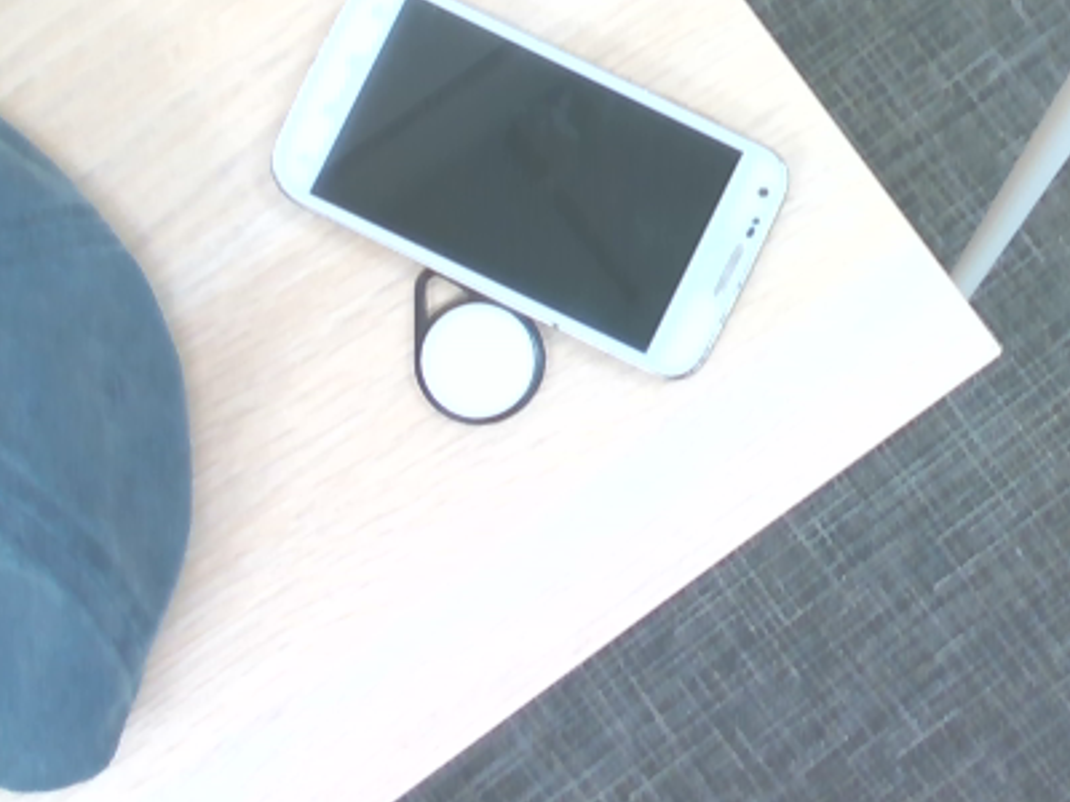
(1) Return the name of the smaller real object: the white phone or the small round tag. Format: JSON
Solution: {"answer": "small round tag"}
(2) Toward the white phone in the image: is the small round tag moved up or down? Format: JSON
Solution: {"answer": "up"}
